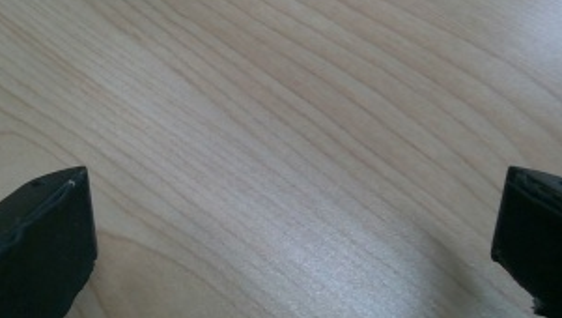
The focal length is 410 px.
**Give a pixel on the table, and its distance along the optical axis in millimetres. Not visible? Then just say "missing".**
310,100, 133 mm

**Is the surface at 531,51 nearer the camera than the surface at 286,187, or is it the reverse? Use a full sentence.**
Comparing the surface at 531,51 with the surface at 286,187, the nearer to the camera is the surface at 286,187.

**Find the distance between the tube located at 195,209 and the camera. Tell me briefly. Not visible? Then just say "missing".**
missing

